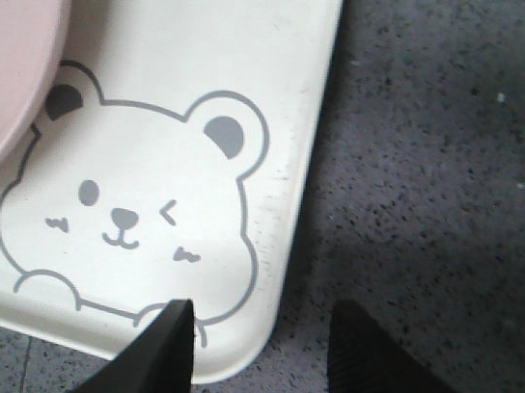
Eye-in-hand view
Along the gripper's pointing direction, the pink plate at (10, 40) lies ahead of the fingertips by 10.6 centimetres.
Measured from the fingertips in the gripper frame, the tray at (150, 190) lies 4.4 centimetres to the left, 1.2 centimetres up and 8.0 centimetres forward.
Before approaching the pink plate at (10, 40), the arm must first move 10.2 centimetres to the left and 6.8 centimetres up.
